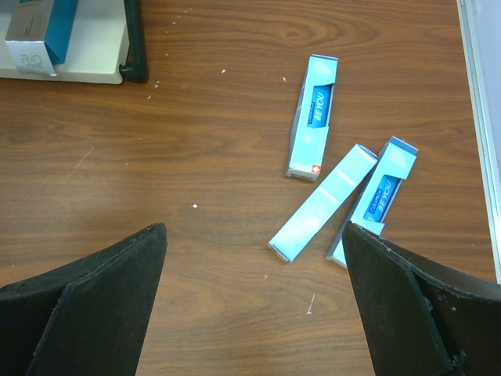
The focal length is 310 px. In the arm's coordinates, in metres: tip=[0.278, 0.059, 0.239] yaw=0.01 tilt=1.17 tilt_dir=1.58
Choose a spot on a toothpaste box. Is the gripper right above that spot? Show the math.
Toothpaste box: pixel (310, 125)
Where the gripper would land: (253, 263)
Error right in the image ≈ 0.068 m
Error up in the image ≈ 0.163 m
Image right, in the arm's axes = (cos(yaw), sin(yaw)) = (cos(0.01), sin(0.01)) = (1.000, 0.010)
Image up, in the arm's axes = (-sin(yaw), cos(yaw)) = (-0.010, 1.000)
Move = error right · image right + error up · image up = 0.068 · (1.000, 0.010) + 0.163 · (-0.010, 1.000) = (0.066, 0.164) m
New position = tip + move = (0.278, 0.059) + (0.066, 0.164) = (0.344, 0.223) m
Length of the move = √(0.066² + 0.164²) = 0.177 m
Lined up (within 0.02 m)? 0.177 ≥ 0.02, so no
